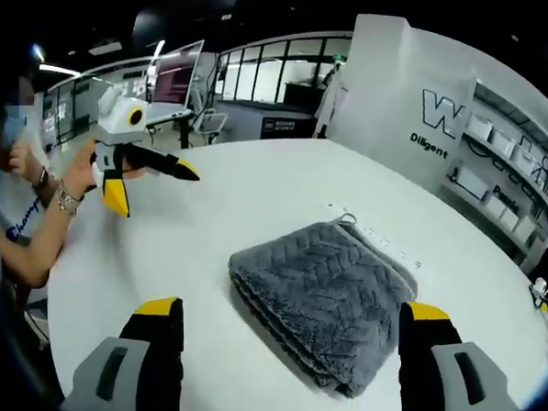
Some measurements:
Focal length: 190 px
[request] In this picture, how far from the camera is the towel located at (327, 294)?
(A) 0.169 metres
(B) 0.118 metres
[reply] (A) 0.169 metres
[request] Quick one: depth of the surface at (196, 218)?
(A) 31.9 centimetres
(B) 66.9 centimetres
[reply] (A) 31.9 centimetres
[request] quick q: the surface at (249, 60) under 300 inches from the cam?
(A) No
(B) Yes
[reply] (B) Yes
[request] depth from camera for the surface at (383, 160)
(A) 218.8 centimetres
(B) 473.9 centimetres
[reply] (A) 218.8 centimetres
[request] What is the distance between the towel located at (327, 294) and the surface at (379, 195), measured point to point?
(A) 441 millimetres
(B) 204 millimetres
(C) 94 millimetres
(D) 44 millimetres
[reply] (A) 441 millimetres
